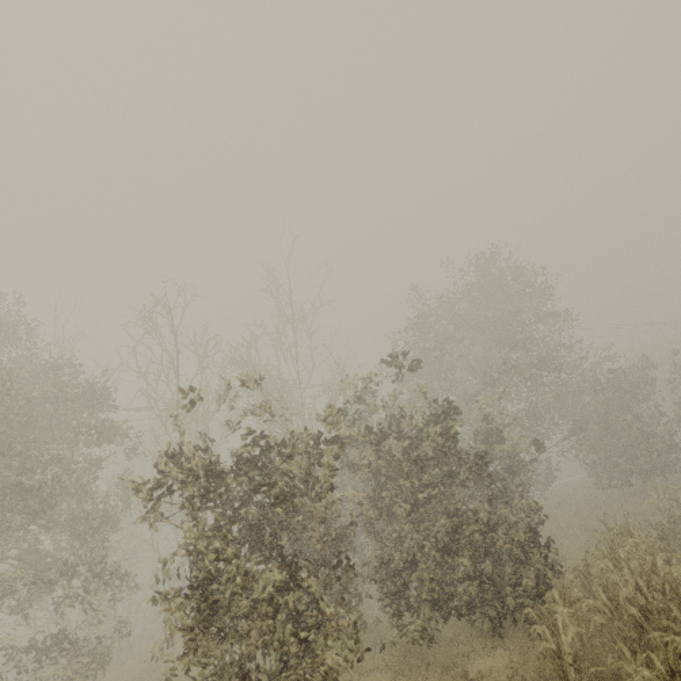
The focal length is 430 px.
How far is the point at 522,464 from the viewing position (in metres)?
13.0

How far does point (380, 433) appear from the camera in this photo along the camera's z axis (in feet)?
29.7

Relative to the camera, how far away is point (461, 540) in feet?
29.3

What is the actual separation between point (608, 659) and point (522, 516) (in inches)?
118

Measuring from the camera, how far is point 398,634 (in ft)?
26.5

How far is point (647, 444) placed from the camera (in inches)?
789

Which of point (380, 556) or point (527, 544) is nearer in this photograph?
point (527, 544)

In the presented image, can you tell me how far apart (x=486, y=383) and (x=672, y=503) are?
7714 millimetres

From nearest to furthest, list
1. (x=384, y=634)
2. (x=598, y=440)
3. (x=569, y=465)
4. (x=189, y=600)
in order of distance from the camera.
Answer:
(x=189, y=600), (x=384, y=634), (x=598, y=440), (x=569, y=465)

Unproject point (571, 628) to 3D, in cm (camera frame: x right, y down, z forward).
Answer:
(337, 421, 600)

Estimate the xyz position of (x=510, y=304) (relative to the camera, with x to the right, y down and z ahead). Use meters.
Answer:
(8.77, -1.74, 21.91)

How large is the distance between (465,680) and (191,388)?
6972 mm

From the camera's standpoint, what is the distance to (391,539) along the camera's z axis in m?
9.71

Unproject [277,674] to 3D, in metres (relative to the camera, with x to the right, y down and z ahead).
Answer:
(-0.86, 4.66, 5.89)

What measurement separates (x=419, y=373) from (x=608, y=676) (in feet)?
53.5

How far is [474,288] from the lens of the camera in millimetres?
21031

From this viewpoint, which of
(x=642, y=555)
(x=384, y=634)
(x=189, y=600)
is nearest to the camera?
(x=189, y=600)

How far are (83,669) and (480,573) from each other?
397 inches

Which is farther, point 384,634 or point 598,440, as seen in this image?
point 598,440

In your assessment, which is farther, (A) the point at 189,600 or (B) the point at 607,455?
(B) the point at 607,455

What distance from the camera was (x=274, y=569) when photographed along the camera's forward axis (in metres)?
6.06

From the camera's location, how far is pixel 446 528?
8338 millimetres

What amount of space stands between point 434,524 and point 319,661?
13.6ft
